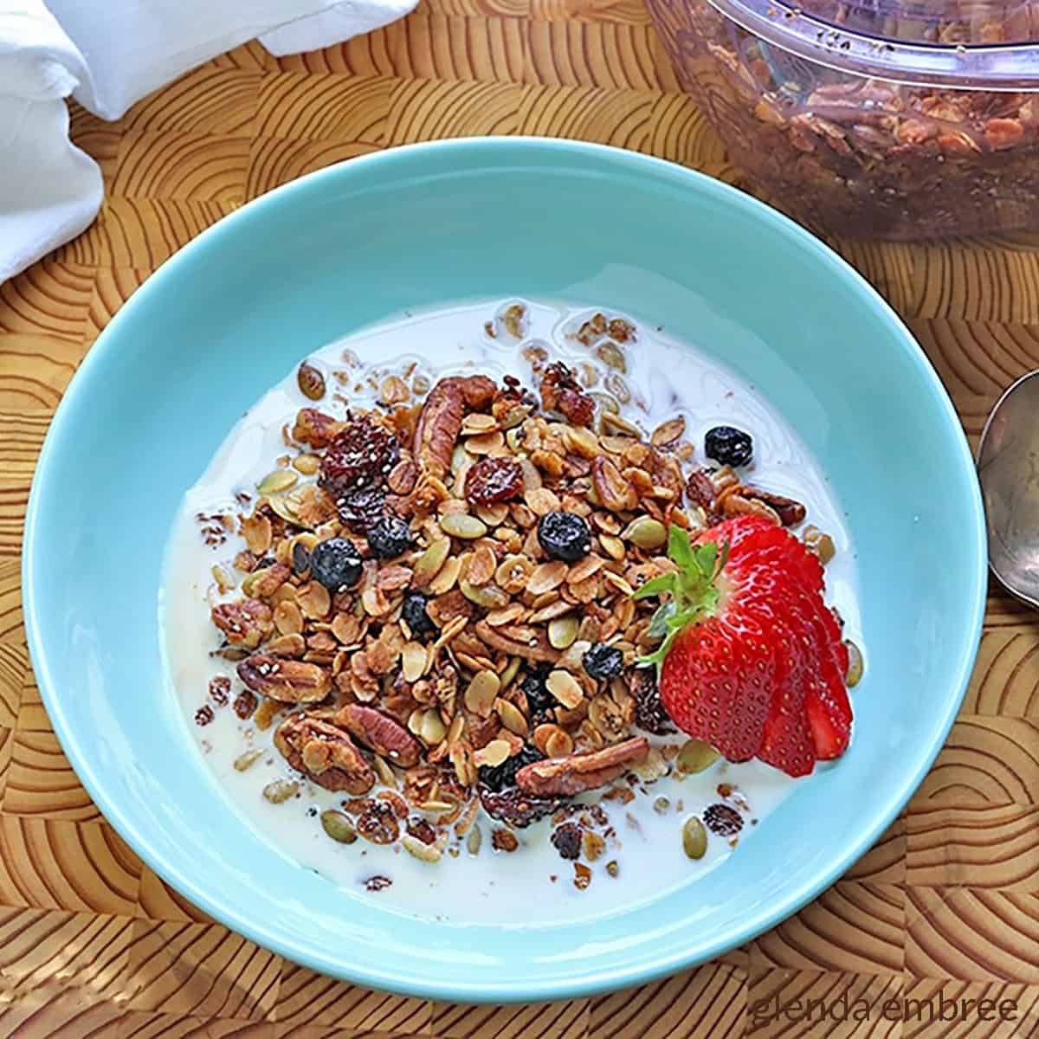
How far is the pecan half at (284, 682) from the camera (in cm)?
30.9
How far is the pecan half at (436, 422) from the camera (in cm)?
33.0
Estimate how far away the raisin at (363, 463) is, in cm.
32.5
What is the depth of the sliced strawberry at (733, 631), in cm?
28.8
